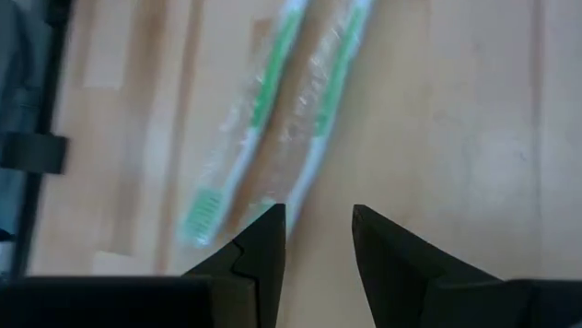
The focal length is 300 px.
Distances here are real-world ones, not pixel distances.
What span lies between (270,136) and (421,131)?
72mm

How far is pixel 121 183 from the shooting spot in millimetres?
180

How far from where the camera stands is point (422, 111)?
133 millimetres

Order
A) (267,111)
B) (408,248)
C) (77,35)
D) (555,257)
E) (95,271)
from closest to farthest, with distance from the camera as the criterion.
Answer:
(408,248), (555,257), (267,111), (95,271), (77,35)

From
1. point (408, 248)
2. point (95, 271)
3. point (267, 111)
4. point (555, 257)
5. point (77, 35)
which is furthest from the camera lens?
point (77, 35)

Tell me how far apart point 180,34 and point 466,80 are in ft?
0.51

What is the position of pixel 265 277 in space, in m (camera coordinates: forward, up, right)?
(0.066, -0.025, -0.006)

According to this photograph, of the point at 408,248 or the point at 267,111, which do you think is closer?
the point at 408,248

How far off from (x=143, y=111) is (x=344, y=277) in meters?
0.15

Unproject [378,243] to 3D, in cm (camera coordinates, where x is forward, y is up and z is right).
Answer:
(7.9, -2.1, 2.3)

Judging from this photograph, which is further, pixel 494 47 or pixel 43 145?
pixel 43 145

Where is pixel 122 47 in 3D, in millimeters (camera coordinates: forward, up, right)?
(192, 75, -108)

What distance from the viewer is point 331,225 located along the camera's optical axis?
139 mm

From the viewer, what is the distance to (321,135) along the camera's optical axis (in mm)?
146

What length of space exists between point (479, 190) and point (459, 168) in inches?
0.45

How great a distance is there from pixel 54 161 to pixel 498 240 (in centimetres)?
25.1

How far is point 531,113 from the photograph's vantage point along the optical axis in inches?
4.74

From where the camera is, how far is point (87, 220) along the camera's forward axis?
18.4cm

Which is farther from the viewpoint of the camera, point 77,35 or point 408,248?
point 77,35

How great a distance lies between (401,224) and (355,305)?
0.04m

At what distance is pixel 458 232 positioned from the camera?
12.3cm

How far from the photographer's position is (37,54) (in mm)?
215

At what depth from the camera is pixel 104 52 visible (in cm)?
19.6
